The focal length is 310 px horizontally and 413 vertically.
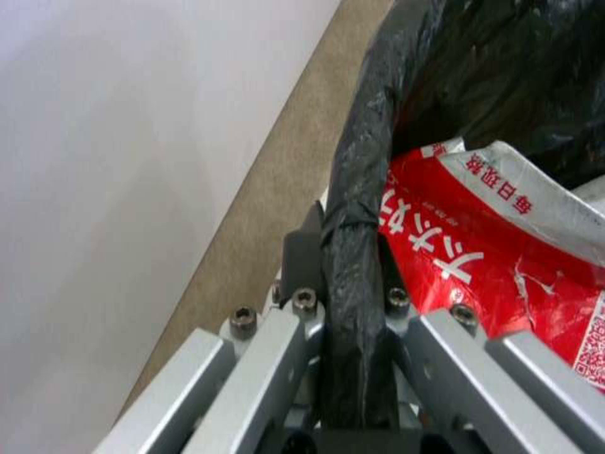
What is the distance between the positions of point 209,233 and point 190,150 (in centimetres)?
14.9

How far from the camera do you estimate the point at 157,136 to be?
33.6 centimetres

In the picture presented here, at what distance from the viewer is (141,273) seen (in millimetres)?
389

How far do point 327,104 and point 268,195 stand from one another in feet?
0.818

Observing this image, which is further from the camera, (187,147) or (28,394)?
(187,147)

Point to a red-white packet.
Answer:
[504,265]

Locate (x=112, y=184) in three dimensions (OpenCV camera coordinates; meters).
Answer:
(-0.185, -0.030, 0.298)

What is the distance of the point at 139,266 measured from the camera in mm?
381

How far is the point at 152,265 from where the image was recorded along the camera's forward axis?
40.7 cm

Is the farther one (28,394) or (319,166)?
(319,166)

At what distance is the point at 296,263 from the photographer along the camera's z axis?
10.9cm

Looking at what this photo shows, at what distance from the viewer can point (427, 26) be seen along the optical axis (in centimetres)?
12.8

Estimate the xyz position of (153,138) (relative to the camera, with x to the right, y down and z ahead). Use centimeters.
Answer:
(-16.1, -7.1, 33.1)

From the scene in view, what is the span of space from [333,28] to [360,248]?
876 millimetres

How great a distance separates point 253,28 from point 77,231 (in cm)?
31.5

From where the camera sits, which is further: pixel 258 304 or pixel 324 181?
pixel 324 181

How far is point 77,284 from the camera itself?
0.984 ft

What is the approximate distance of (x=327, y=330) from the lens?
0.296ft
